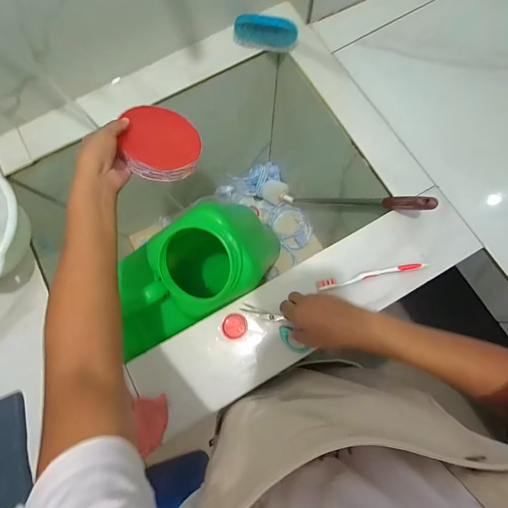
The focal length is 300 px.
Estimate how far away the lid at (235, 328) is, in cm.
47.3
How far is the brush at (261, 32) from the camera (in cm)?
58.3
